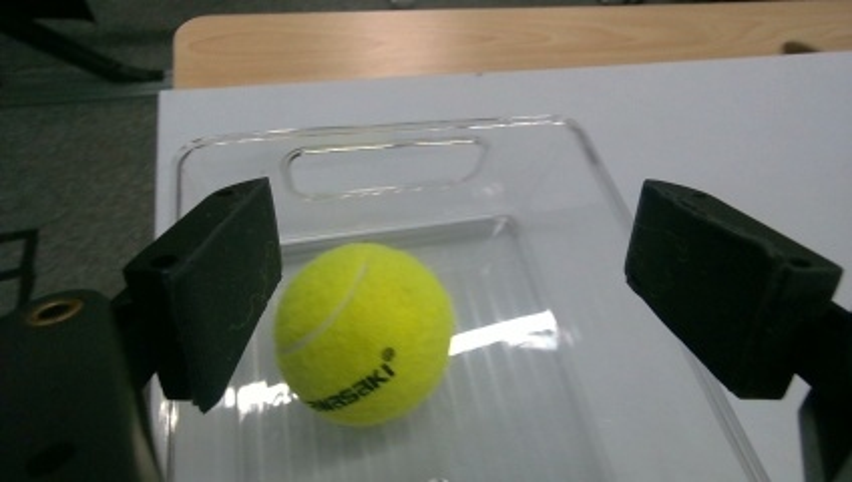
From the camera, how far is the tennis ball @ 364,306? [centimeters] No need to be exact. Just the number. 13
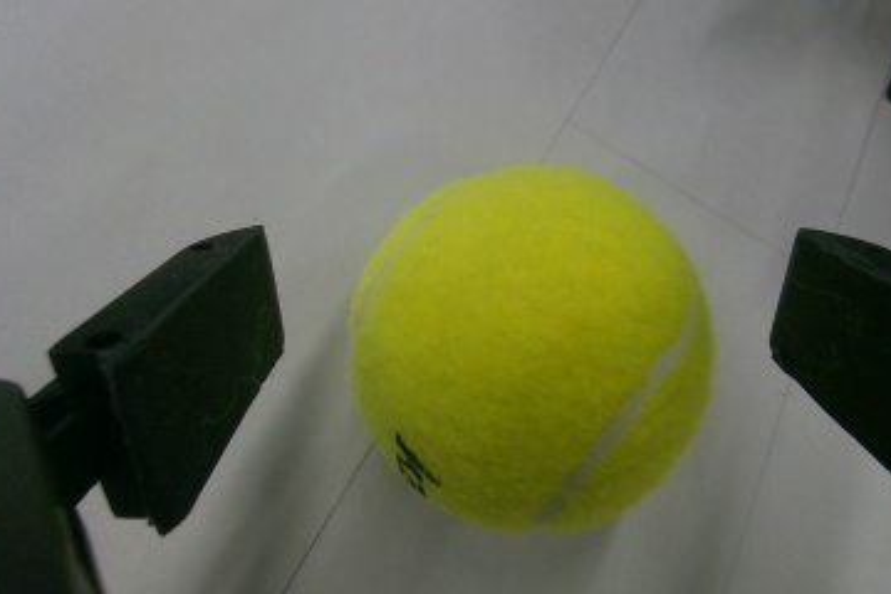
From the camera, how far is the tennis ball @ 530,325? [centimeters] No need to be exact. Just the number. 7
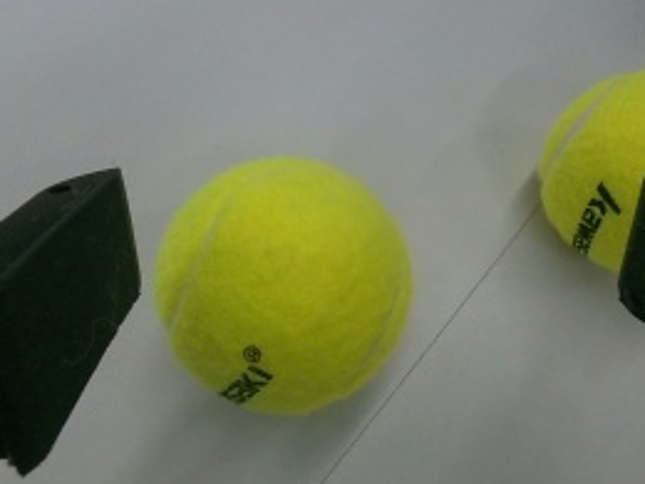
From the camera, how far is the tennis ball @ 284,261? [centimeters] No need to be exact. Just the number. 11
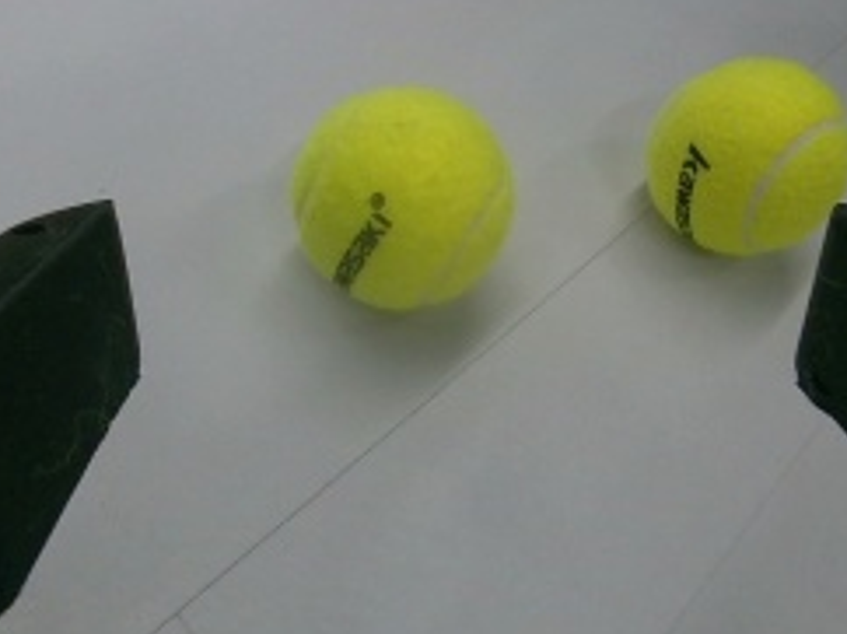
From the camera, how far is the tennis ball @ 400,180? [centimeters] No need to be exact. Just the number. 20
